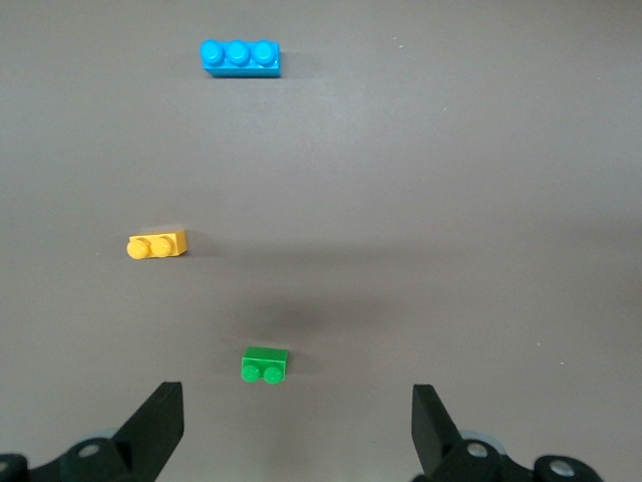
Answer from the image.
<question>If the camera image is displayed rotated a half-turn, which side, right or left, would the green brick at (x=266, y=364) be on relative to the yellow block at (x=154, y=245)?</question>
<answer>Left</answer>
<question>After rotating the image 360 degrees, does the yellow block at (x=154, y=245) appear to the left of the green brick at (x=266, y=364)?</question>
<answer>Yes</answer>
